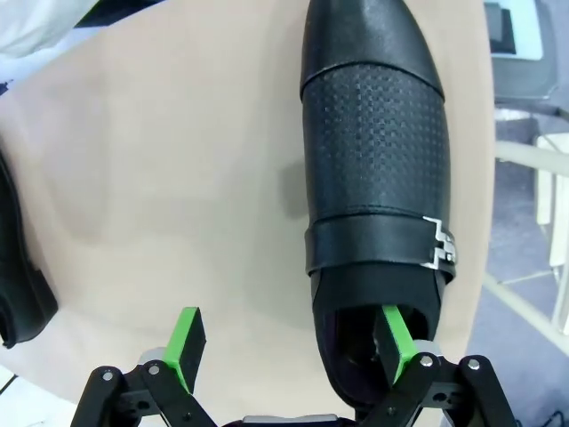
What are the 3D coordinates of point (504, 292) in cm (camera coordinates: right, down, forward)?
(57.4, 19.0, 69.2)

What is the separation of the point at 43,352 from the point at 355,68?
2.219 feet

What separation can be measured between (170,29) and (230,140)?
0.10 metres

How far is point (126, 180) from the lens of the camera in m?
0.25

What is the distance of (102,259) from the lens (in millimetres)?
299

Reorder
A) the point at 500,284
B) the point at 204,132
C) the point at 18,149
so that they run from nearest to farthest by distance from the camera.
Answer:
the point at 204,132, the point at 18,149, the point at 500,284

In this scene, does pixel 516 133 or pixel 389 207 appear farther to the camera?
pixel 516 133

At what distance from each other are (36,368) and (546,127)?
1682 mm

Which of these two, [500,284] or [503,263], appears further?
[503,263]

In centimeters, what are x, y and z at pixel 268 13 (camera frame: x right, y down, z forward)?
(-1.1, -13.2, 17.9)

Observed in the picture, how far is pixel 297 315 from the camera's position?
0.27 m

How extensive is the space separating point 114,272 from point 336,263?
0.851 ft

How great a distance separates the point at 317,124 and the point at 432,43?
9.7 centimetres

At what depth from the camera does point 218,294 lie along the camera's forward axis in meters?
0.28

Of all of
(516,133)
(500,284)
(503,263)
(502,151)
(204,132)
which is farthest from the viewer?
(503,263)

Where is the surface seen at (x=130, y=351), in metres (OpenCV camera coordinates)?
(-0.199, 0.170, 0.360)

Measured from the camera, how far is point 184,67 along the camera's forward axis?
0.20 m

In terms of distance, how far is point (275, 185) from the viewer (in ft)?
0.74

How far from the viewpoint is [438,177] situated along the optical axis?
15.4 centimetres

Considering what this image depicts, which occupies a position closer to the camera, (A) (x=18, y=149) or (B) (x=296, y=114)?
(B) (x=296, y=114)

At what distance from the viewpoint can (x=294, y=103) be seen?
0.659 ft

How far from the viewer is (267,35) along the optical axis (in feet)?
0.61

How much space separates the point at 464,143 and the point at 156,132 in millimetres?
221
